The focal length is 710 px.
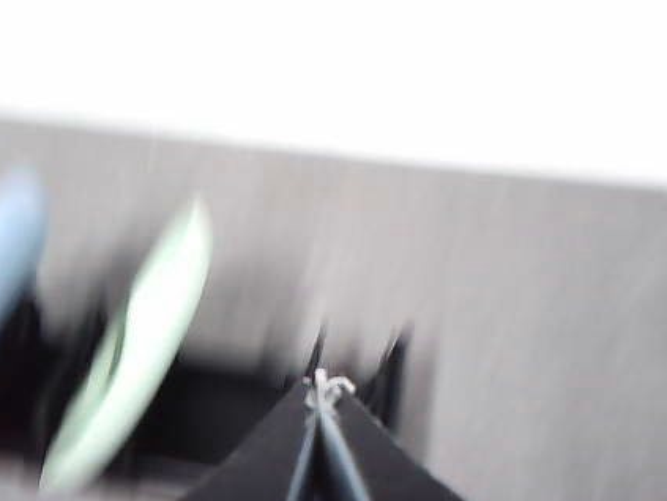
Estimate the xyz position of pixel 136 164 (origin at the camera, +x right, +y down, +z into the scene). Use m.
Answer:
(-0.206, -0.090, 0.743)

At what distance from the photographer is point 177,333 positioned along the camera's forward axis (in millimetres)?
405

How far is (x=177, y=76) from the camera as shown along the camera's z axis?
765mm

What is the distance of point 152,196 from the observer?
2.340ft

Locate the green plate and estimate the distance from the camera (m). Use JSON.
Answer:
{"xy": [133, 347], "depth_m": 0.392}

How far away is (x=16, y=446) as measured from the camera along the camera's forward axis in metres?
0.50

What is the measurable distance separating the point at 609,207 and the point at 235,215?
1.227 feet

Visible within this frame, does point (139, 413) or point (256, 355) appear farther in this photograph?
point (256, 355)

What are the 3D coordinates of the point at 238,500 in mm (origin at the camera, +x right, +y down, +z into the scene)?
(-11, 30, 85)

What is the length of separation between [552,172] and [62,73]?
21.45 inches

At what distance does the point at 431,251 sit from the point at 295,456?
23.04 inches

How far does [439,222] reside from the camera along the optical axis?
69.9cm

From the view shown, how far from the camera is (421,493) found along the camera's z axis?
88 mm

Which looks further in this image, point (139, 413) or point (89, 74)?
point (89, 74)

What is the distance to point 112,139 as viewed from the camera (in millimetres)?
770

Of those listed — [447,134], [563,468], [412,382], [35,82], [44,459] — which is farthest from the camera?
[35,82]

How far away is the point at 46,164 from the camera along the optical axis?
738 millimetres

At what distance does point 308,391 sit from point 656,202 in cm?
69.1
